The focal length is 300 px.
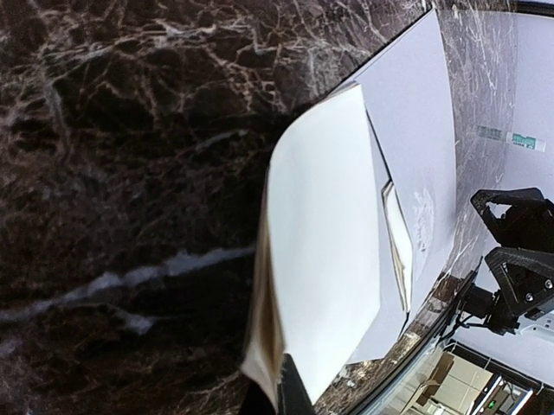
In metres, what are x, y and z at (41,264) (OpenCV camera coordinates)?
(-0.046, 0.011, 0.047)

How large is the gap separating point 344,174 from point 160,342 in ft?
0.259

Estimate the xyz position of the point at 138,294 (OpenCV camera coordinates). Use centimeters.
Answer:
(-3.1, 2.0, 6.4)

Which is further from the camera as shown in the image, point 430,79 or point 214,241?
point 430,79

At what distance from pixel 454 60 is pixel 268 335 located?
0.199m

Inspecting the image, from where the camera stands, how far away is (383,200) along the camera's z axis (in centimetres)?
12.6

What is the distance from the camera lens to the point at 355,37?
0.086 meters

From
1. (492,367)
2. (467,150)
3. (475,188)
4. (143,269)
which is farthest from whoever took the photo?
(492,367)

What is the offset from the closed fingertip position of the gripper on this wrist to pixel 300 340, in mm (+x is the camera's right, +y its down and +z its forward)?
(10, -1, 20)

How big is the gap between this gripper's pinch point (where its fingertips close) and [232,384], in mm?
21

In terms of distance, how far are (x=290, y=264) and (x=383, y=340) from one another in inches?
6.28

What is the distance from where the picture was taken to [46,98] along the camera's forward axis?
4.0cm

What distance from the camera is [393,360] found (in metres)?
0.264

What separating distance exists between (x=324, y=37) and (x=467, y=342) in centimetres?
97.0

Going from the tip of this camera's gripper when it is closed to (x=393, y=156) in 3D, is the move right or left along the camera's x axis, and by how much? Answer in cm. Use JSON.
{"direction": "right", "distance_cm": 5.2}

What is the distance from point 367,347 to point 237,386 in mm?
115

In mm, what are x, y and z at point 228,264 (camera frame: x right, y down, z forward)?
(-11, 15, 80)

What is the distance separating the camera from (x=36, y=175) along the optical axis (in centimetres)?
4.3

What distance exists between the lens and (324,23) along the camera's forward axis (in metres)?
0.076

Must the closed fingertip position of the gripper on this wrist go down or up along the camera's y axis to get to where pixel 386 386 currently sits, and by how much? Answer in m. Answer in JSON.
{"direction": "down", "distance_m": 0.163}

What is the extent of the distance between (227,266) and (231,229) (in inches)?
0.43

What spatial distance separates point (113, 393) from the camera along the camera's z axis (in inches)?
2.55

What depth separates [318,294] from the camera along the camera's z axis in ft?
0.366

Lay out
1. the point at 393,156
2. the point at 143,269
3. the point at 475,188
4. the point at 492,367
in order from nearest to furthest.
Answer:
the point at 143,269 < the point at 393,156 < the point at 475,188 < the point at 492,367

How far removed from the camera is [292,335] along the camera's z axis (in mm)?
106

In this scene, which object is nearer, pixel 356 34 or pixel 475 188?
pixel 356 34

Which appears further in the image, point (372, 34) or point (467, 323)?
point (467, 323)
